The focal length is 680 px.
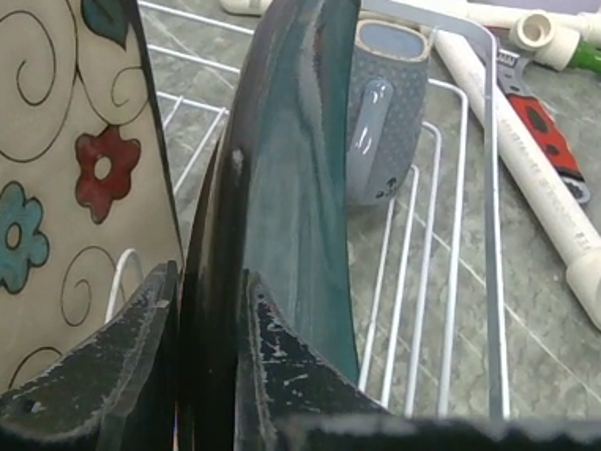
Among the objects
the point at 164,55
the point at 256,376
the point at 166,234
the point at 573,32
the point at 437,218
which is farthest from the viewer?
the point at 573,32

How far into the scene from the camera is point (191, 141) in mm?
455

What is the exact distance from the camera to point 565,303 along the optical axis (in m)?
0.41

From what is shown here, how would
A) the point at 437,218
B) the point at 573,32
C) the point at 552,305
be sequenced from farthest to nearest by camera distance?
the point at 573,32 → the point at 437,218 → the point at 552,305

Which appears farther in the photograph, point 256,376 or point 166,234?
point 166,234

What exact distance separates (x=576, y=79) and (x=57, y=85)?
1.790 feet

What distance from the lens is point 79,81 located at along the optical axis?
0.756ft

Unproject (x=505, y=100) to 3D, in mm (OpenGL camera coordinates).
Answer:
(155, 96, -531)

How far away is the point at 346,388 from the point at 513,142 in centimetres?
43.8

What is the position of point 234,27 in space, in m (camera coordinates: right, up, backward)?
(-0.058, 0.172, -0.584)

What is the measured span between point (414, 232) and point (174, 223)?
0.18 m

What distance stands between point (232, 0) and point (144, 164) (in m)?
0.37

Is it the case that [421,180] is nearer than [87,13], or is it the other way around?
[87,13]

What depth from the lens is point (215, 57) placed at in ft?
1.80

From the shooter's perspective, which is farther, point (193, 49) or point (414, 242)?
point (193, 49)

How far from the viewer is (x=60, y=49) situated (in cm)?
21.8

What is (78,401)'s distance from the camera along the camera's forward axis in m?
0.08

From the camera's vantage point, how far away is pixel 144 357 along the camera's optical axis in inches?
3.64

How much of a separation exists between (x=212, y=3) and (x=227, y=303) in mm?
549

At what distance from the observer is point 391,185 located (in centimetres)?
39.0

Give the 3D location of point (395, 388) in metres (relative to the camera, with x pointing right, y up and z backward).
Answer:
(0.045, -0.079, -0.340)

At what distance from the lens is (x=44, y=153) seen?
216 mm

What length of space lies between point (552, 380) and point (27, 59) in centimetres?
29.9
